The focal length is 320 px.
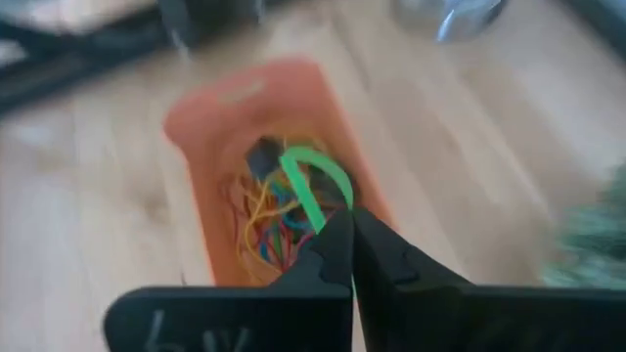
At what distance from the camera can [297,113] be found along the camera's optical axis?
326mm

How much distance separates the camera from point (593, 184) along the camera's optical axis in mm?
279

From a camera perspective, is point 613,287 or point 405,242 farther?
point 613,287

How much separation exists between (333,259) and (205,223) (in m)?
0.220

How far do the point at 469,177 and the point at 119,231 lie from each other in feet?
1.128

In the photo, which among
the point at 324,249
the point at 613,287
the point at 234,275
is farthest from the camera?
the point at 234,275

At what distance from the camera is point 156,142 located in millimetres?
350

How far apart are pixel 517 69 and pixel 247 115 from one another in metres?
0.284

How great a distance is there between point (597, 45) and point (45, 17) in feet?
2.252

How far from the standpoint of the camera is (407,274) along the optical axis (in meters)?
0.064

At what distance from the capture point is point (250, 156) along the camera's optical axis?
0.306 meters

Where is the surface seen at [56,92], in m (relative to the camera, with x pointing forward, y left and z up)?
(0.390, 0.316, 0.104)

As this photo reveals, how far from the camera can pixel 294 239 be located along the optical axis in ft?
0.903

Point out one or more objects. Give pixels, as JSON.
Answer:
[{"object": "green rubber band", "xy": [312, 186]}]

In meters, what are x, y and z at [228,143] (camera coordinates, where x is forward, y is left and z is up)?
(0.326, 0.085, 0.034)

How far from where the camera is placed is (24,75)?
1.253ft

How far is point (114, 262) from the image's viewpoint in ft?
1.002

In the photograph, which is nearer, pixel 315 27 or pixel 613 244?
pixel 613 244
